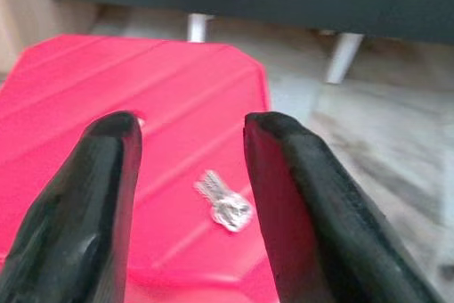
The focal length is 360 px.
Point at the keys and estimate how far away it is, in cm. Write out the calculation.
Position in the image: (222, 201)
Endpoints: (198, 182), (246, 224)
Size in pixels = sqrt((246 - 198)^2 + (224 - 182)^2) = 64 px
Real size: about 4.2 cm
Depth = focal length * real size / size in pixels = 360 * 4.2 / 64 = 23.6 cm
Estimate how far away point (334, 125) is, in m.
0.89
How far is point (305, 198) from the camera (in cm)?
6.1
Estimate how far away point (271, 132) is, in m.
0.08
